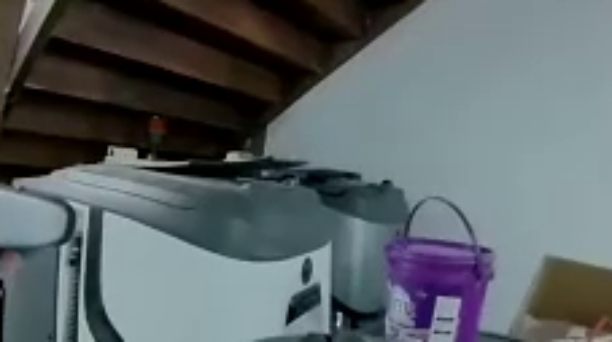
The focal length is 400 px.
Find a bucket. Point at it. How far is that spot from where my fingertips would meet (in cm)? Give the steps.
Where the fingertips would meet: at (316, 329), depth ≈ 10.7 cm
Bucket: at (440, 284), depth ≈ 53.2 cm
Forward = object depth − fingertip depth = 53.2 − 10.7 = 42.5 cm
Right of the fingertips ≈ 14.3 cm
Down from the fingertips ≈ 14.7 cm
Total distance = √(forward² + right² + down²) = √(42.5² + 14.3² + 14.7²) = 47.2 cm
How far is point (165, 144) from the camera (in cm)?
185.9
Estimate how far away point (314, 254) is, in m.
0.829
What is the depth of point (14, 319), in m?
0.698
